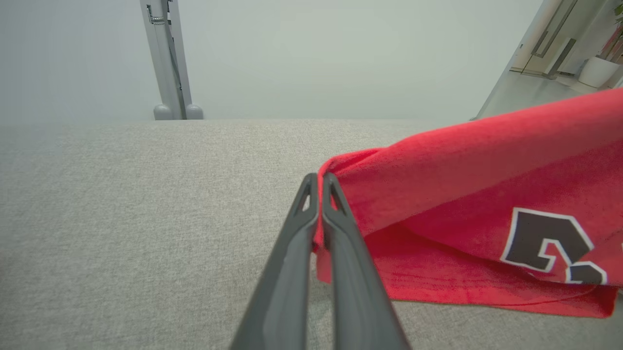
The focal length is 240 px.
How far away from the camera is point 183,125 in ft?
0.95

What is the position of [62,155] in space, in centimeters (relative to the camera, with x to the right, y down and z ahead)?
(-23.5, -1.1, 21.5)

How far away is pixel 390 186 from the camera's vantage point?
0.397 feet

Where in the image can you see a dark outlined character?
(549, 240)

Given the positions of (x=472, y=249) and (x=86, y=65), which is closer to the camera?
(x=472, y=249)

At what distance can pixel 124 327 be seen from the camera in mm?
118

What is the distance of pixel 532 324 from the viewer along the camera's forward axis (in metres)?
0.15

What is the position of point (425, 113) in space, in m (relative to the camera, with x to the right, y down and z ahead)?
(0.373, -0.175, 0.764)

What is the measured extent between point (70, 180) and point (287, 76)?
1.575 ft

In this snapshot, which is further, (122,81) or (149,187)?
(122,81)

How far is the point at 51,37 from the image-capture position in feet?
1.34

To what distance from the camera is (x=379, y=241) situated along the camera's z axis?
180 millimetres

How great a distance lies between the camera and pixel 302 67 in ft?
1.90

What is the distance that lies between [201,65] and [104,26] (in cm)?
17.9

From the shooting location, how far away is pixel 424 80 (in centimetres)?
68.8

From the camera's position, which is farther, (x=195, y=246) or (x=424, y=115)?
(x=424, y=115)

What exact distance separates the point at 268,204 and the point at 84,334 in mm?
128

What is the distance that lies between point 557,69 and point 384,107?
383.1cm
